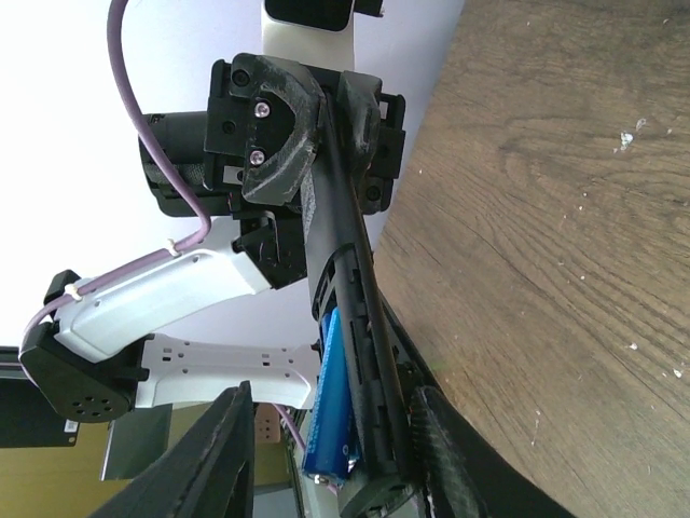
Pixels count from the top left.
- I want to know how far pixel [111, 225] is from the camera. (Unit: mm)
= 681
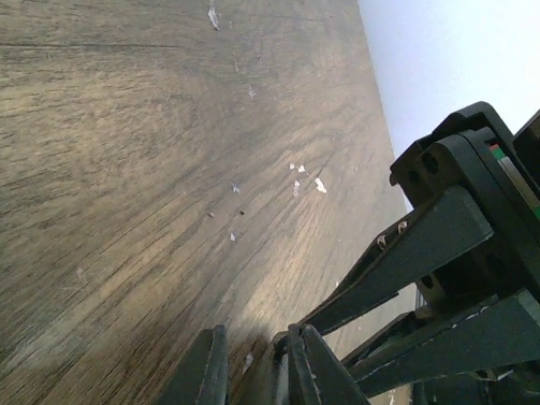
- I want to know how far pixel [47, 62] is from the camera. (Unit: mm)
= 110
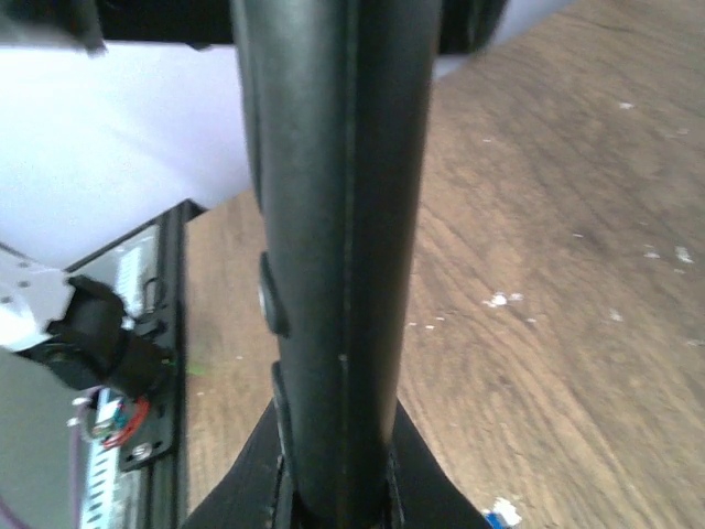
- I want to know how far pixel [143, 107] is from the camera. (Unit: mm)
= 584
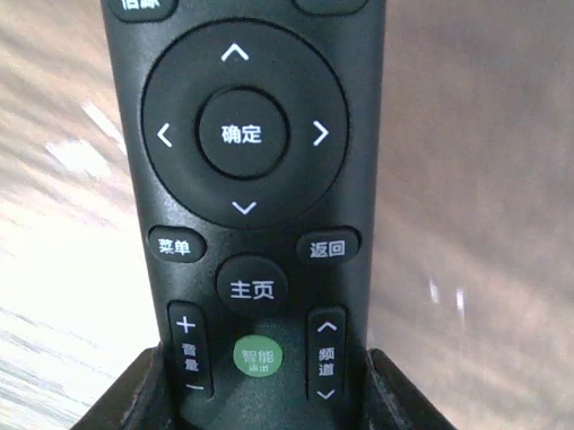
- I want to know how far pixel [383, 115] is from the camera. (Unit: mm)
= 129
